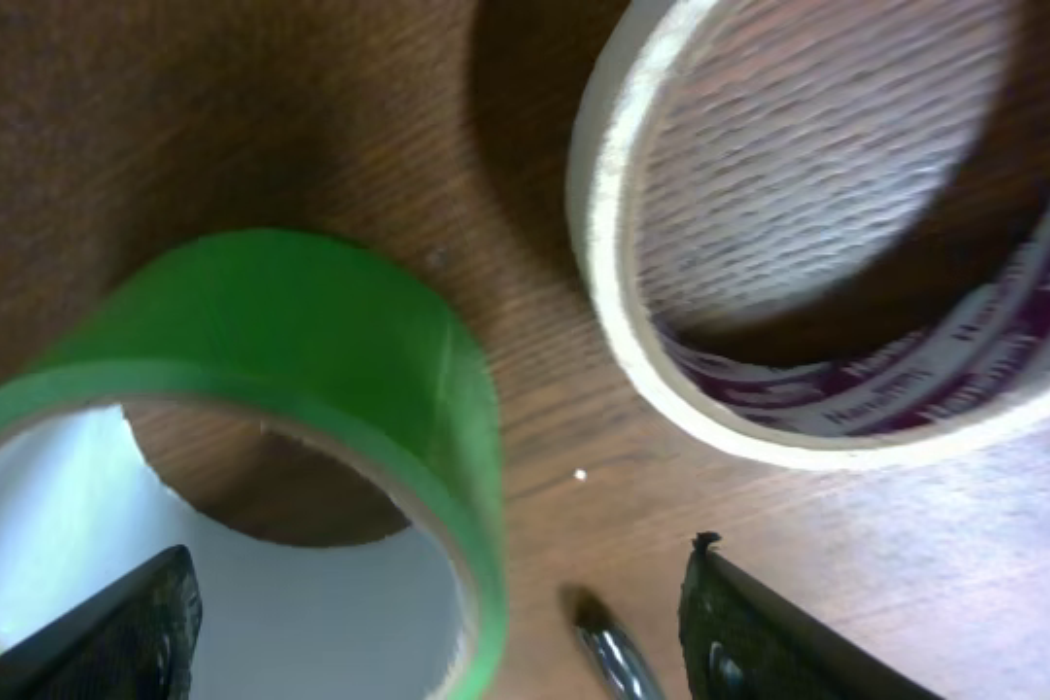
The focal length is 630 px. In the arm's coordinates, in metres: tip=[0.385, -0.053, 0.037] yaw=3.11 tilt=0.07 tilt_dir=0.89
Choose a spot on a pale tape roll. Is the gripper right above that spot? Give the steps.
Pale tape roll: pixel (910, 405)
Going straight down, the gripper lands at: (440, 579)
Offset right in the image ≈ 0.082 m
Offset up in the image ≈ 0.015 m
Image right, in the arm's axes = (cos(yaw), sin(yaw)) = (cos(3.11), sin(3.11)) = (-1.000, 0.032)
Image up, in the arm's axes = (-sin(yaw), cos(yaw)) = (-0.032, -1.000)
Move = offset right * image right + offset up * image up = 0.082 * (-1.000, 0.032) + 0.015 * (-0.032, -1.000) = (-0.082, -0.012) m
New position = tip + move = (0.385, -0.053) + (-0.082, -0.012) = (0.303, -0.065) m
Length of the move = sqrt((-0.082)^2 + (-0.012)^2) = 0.083 m
Lined up (within 0.02 m)? 0.083 >= 0.02, so no
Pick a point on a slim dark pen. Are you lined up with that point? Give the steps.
Slim dark pen: pixel (609, 648)
Going straight down, the gripper lands at: (440, 579)
Offset right in the image ≈ 0.043 m
Offset up in the image ≈ -0.074 m
Image right, in the arm's axes = (cos(yaw), sin(yaw)) = (cos(3.11), sin(3.11)) = (-1.000, 0.032)
Image up, in the arm's axes = (-sin(yaw), cos(yaw)) = (-0.032, -1.000)
Move = offset right * image right + offset up * image up = 0.043 * (-1.000, 0.032) + (-0.074) * (-0.032, -1.000) = (-0.041, 0.075) m
New position = tip + move = (0.385, -0.053) + (-0.041, 0.075) = (0.344, 0.022) m
Length of the move = sqrt((-0.041)^2 + 0.075^2) = 0.085 m
Lined up (within 0.02 m)? 0.085 >= 0.02, so no
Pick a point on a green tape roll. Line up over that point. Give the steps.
Green tape roll: pixel (273, 323)
Going straight down, the gripper lands at: (440, 579)
Offset right in the image ≈ -0.023 m
Offset up in the image ≈ 0.036 m
Image right, in the arm's axes = (cos(yaw), sin(yaw)) = (cos(3.11), sin(3.11)) = (-1.000, 0.032)
Image up, in the arm's axes = (-sin(yaw), cos(yaw)) = (-0.032, -1.000)
Move = offset right * image right + offset up * image up = -0.023 * (-1.000, 0.032) + 0.036 * (-0.032, -1.000) = (0.022, -0.037) m
New position = tip + move = (0.385, -0.053) + (0.022, -0.037) = (0.407, -0.090) m
Length of the move = sqrt(0.022^2 + (-0.037)^2) = 0.043 m
Already lined up (within 0.02 m)? 0.043 >= 0.02, so no
